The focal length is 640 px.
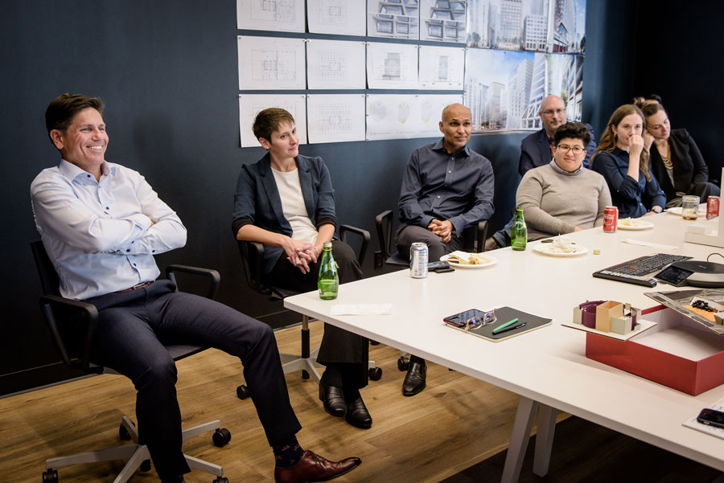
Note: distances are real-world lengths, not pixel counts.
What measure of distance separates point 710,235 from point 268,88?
8.06 ft

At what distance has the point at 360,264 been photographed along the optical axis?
3186 mm

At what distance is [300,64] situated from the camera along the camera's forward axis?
3889mm

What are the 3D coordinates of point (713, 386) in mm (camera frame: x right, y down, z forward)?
(790, 325, 1444)

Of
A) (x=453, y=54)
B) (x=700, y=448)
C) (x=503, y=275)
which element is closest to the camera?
(x=700, y=448)

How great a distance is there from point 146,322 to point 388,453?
107cm

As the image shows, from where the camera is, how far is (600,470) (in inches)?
96.3

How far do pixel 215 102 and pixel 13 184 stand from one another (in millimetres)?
1129

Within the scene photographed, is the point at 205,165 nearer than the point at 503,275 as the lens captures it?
No

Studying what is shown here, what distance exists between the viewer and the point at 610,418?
1.30 metres

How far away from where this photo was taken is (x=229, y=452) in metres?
2.57

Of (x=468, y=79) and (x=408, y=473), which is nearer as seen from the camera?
(x=408, y=473)

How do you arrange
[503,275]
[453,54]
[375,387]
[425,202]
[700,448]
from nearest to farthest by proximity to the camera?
[700,448]
[503,275]
[375,387]
[425,202]
[453,54]

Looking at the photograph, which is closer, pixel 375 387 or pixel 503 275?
pixel 503 275

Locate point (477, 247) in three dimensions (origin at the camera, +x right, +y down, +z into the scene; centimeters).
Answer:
(65, 3, 362)

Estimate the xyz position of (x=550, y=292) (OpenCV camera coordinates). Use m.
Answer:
(0.64, 0.17, 2.17)

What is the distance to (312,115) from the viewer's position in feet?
13.1

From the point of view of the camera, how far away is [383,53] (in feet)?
14.1

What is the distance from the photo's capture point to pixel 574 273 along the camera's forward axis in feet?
7.91

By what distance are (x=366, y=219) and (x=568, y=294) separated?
237 centimetres

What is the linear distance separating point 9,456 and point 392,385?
5.55ft

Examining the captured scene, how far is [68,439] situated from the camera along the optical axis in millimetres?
2711

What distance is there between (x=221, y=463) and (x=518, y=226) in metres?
1.57
